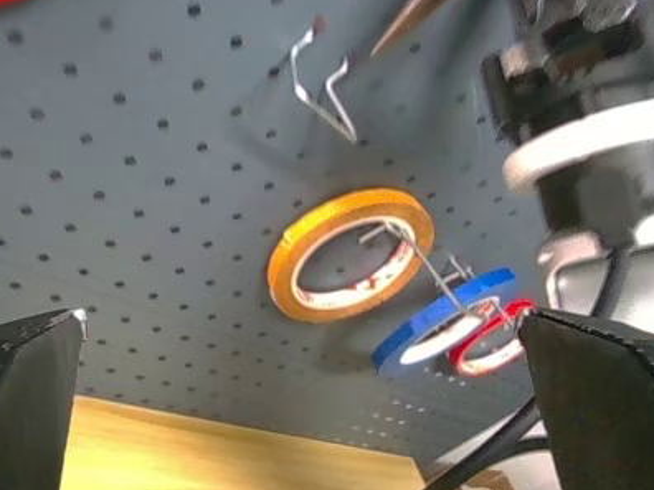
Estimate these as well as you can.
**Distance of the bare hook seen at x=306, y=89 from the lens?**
It's roughly 11.8 inches from the lens.

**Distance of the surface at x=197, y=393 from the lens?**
It's roughly 17.7 inches from the lens.

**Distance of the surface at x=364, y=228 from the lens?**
It's roughly 15.1 inches from the lens.

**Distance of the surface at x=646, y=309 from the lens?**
It's roughly 7.7 inches from the lens.

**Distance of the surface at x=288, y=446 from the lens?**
It's roughly 21.0 inches from the lens.

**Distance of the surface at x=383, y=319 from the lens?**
It's roughly 18.3 inches from the lens.

